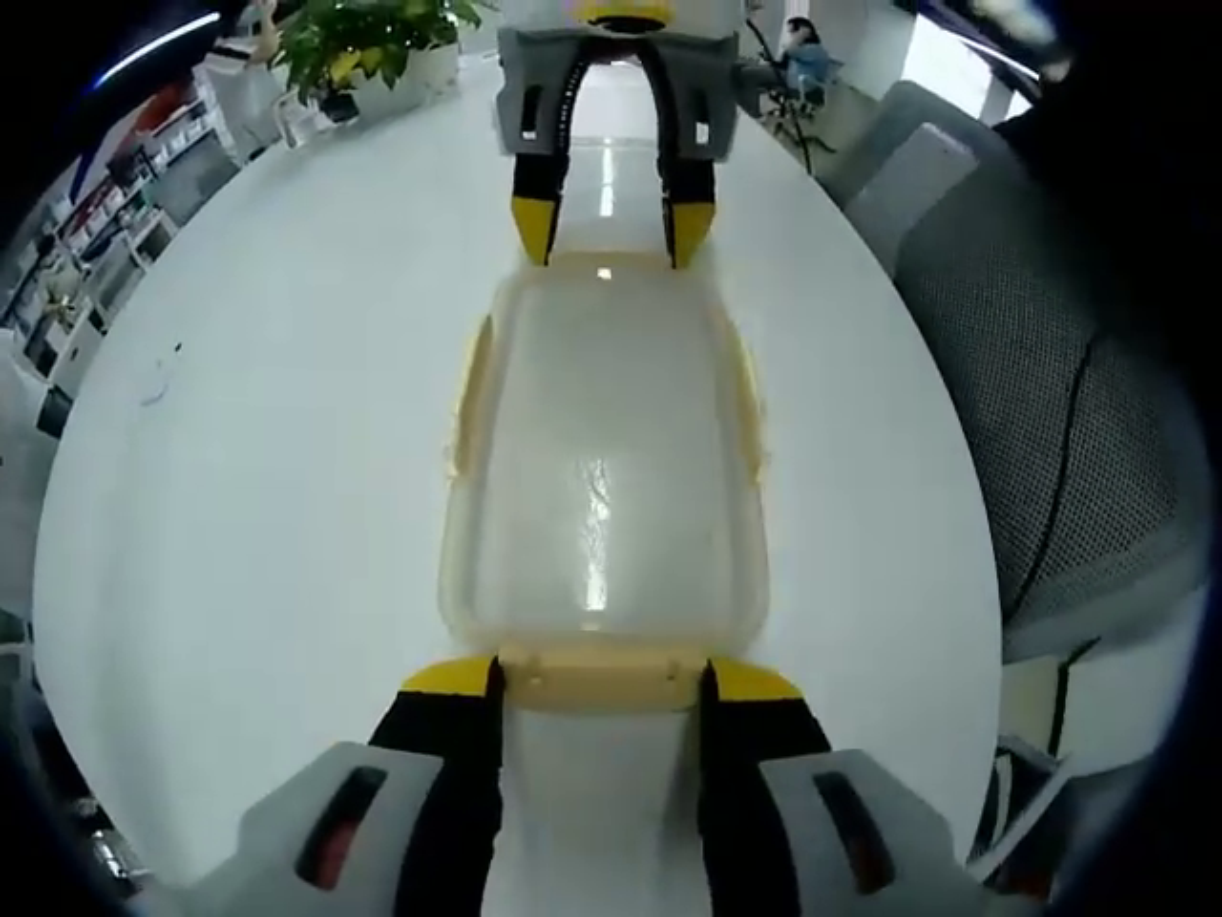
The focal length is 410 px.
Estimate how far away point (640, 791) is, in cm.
10.4
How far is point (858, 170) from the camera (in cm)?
24.5
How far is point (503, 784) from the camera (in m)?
0.104
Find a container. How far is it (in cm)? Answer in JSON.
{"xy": [604, 516], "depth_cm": 14.2}
